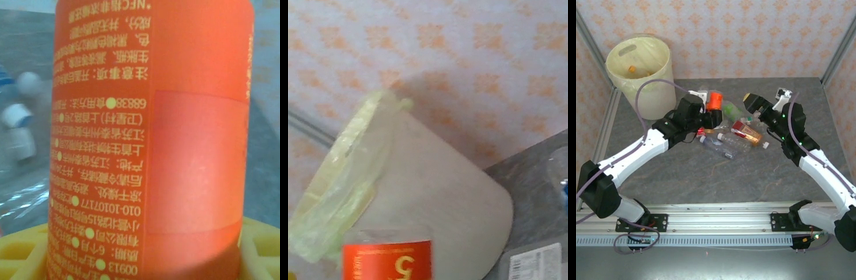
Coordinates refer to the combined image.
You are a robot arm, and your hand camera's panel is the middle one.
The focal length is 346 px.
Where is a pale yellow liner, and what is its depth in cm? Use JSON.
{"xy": [338, 195], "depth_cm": 44.0}
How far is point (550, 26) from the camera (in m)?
0.49
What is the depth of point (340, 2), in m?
0.54
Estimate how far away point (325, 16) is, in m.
0.57
